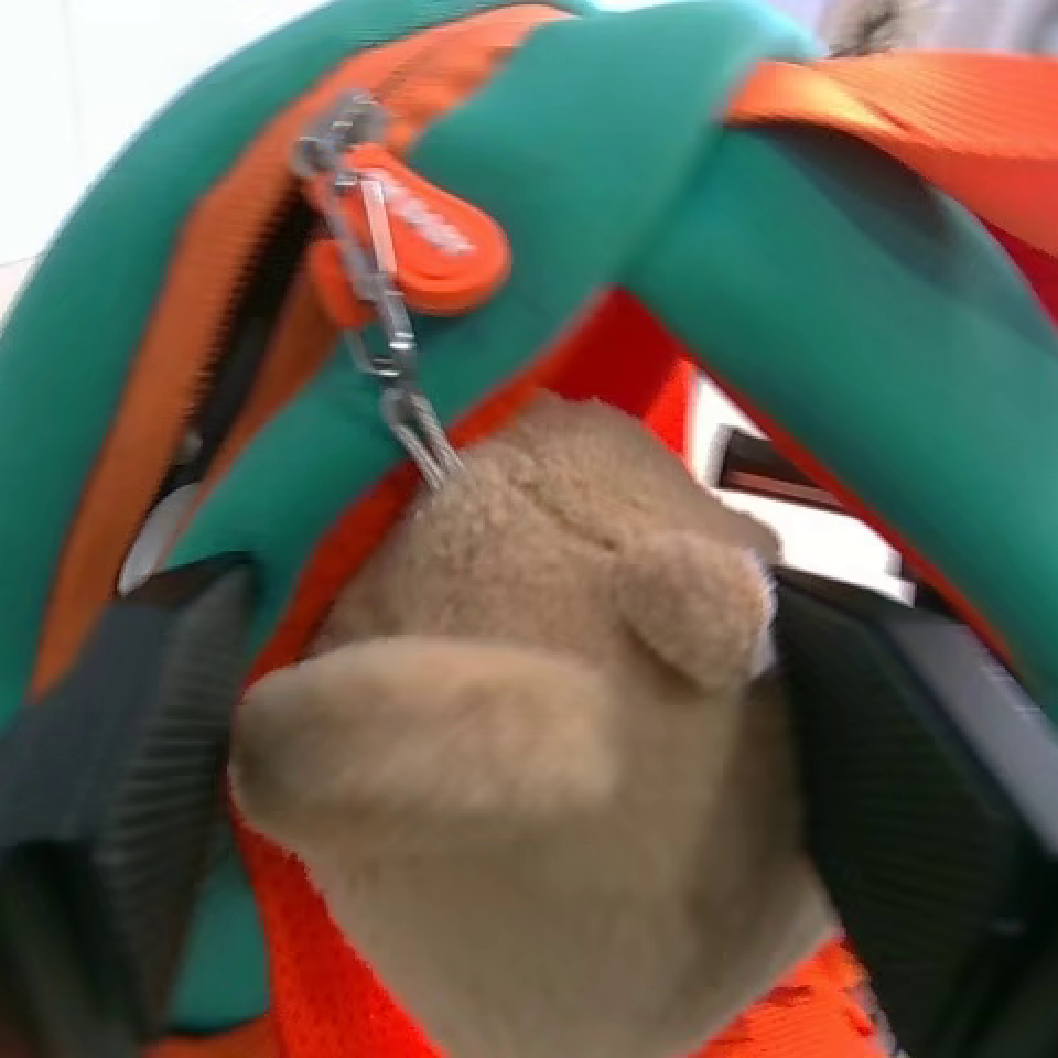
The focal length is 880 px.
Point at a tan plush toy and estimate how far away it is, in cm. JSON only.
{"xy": [554, 728], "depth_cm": 7.8}
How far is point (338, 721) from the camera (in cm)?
8.0
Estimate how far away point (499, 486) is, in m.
0.094
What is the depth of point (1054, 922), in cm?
6.2
